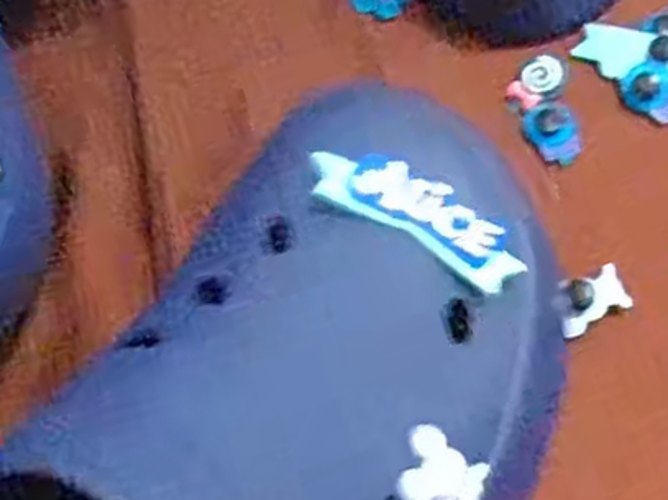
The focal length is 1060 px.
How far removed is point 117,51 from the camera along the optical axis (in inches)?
16.08

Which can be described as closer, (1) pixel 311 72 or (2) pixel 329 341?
(2) pixel 329 341

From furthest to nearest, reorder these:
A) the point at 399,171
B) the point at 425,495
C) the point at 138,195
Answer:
the point at 138,195 > the point at 399,171 > the point at 425,495

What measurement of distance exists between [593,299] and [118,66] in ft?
0.647

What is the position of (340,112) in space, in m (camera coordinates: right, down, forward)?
(0.002, -0.042, 0.319)

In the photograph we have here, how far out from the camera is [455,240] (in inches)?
11.62

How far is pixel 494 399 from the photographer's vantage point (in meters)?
0.291

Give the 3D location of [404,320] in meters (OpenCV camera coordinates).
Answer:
(0.019, 0.019, 0.289)

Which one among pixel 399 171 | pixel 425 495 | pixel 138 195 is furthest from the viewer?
pixel 138 195

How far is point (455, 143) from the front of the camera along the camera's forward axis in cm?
31.8

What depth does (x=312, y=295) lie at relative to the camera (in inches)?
11.30

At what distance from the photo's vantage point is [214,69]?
40.8 cm

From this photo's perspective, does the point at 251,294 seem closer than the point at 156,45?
Yes

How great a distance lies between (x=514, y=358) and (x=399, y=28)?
16.7 cm

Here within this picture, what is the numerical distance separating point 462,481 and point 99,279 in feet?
0.501

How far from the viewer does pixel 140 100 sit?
1.314 ft

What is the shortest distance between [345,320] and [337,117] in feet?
0.221

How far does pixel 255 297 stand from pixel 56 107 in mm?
151

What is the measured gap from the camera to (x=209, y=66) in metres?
0.408

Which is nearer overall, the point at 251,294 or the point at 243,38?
the point at 251,294

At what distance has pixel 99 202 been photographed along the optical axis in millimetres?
377

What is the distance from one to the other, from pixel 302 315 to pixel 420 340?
0.108 feet

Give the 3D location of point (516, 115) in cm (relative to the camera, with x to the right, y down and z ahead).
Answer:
(6.9, -5.1, 39.5)
